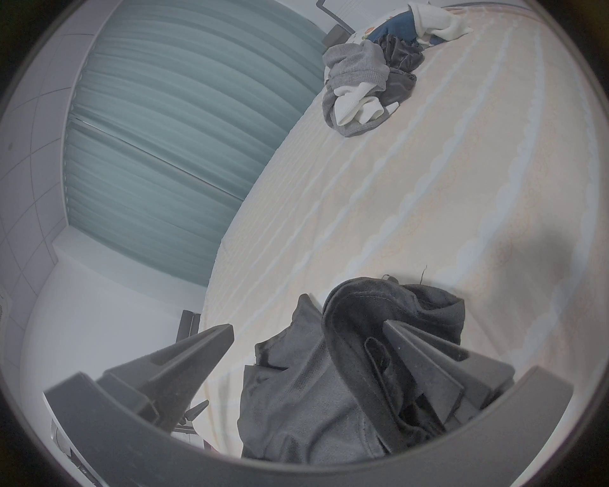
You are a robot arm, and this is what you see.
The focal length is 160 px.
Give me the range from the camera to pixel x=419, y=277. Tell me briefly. 11.6 cm.
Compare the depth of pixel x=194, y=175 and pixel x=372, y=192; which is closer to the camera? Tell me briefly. Pixel x=372, y=192.
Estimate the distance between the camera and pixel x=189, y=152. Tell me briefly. Depth: 115.9 cm.
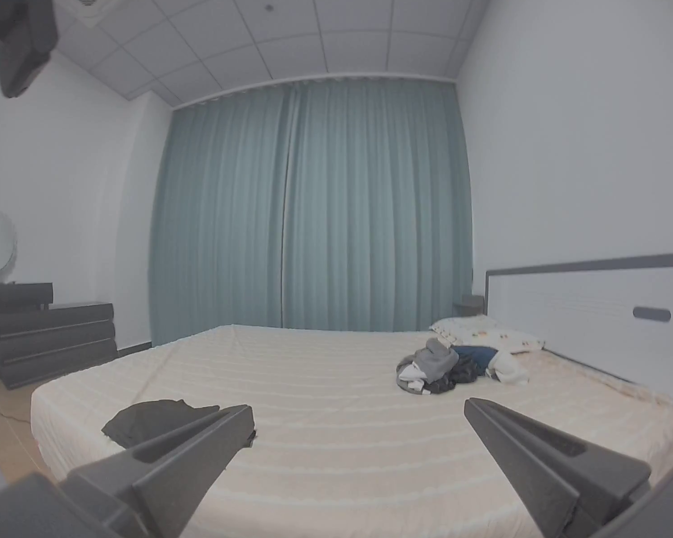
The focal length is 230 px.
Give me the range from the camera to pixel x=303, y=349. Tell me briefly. 114.6 cm.
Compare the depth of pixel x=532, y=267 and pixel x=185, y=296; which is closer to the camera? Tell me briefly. Pixel x=532, y=267.
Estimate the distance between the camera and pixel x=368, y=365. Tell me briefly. Depth: 93.1 cm.
